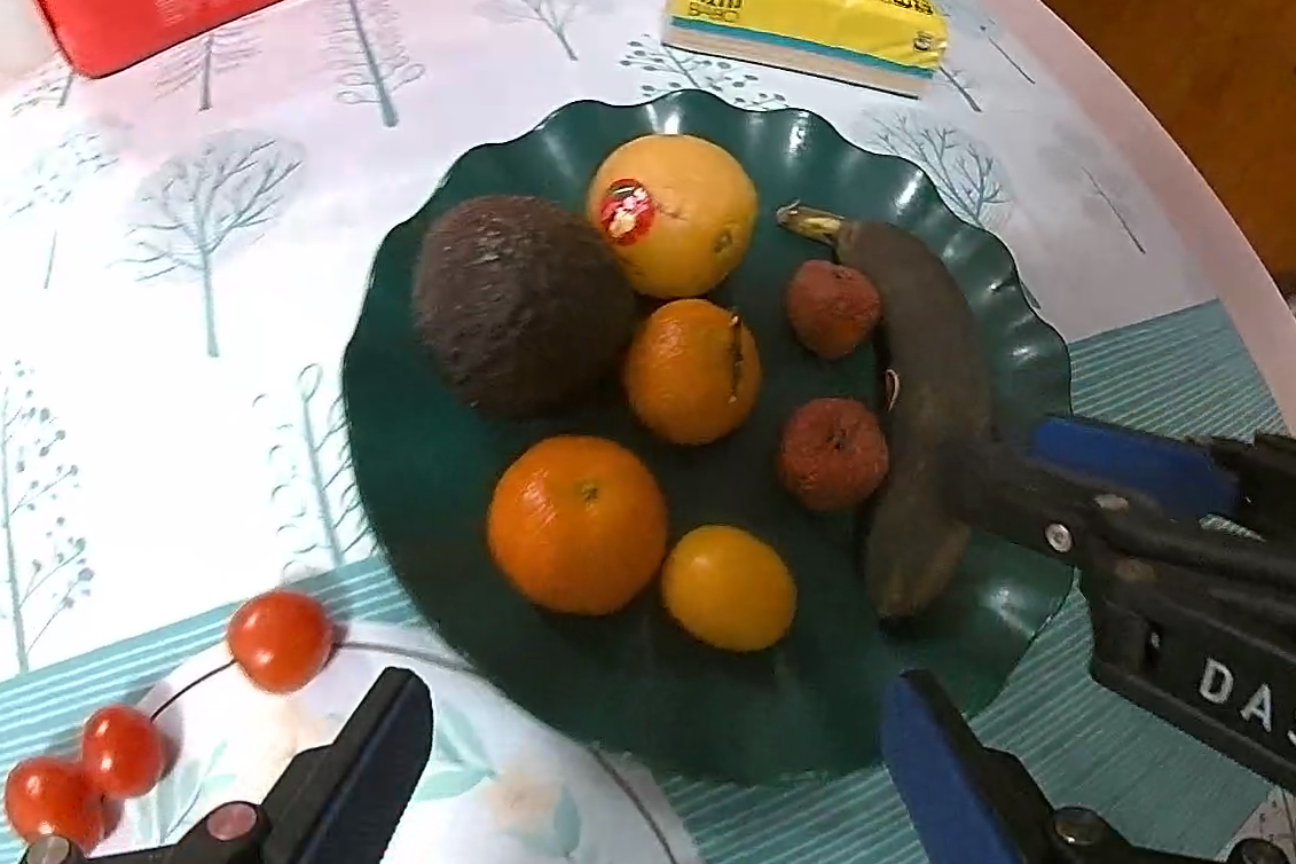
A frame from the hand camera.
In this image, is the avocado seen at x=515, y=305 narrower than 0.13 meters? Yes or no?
Yes
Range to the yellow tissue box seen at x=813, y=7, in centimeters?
About 25.4 centimeters
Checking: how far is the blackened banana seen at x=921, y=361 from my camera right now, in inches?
About 7.9 inches
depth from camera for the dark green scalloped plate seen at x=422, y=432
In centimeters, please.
About 18.4 centimeters
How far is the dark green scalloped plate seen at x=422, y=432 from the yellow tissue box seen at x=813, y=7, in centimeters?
About 25.3 centimeters
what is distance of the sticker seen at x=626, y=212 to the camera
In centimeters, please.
About 18.8 centimeters
